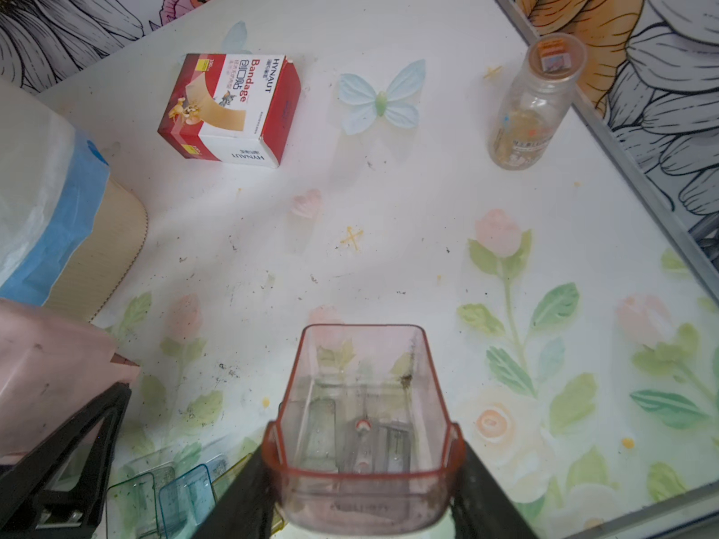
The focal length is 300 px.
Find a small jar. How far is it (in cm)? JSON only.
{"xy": [538, 99], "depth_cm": 23.0}
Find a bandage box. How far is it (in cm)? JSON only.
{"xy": [230, 111], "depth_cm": 32.8}
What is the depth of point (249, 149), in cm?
32.8
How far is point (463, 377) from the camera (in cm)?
26.7
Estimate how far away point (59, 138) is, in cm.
23.8
